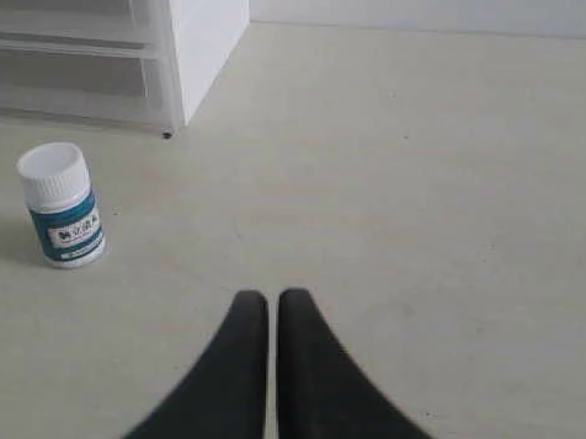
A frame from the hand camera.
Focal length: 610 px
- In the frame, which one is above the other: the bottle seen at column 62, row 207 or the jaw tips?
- the bottle seen at column 62, row 207
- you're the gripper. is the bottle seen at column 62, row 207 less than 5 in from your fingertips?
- no
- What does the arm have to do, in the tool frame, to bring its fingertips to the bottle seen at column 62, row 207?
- 4.7 in left, then 2.8 in down, then 8.6 in forward
